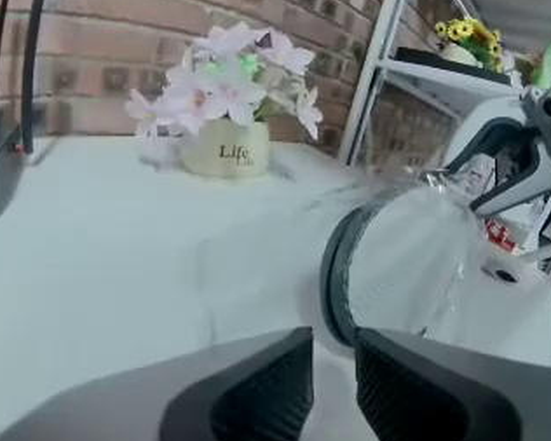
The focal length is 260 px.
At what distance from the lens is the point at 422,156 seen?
1057 mm

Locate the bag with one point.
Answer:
(415, 260)

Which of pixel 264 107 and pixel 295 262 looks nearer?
pixel 295 262

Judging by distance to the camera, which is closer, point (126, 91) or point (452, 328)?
point (452, 328)

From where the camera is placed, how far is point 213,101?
0.821ft

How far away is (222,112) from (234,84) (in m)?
0.032

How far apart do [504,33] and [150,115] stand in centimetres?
138.6

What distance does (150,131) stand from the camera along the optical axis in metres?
0.283

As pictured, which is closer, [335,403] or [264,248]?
[335,403]

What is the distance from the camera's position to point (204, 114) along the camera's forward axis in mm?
253

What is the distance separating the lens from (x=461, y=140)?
0.610 ft

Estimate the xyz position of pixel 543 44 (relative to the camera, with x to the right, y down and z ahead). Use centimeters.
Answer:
(107.1, -73.0, 58.3)

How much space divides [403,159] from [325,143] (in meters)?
0.477

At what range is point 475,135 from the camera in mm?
179

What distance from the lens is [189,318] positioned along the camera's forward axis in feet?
0.524

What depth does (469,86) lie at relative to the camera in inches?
15.36

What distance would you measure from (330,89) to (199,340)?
62.8cm

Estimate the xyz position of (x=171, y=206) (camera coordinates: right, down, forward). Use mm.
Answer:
(-105, -13, 267)
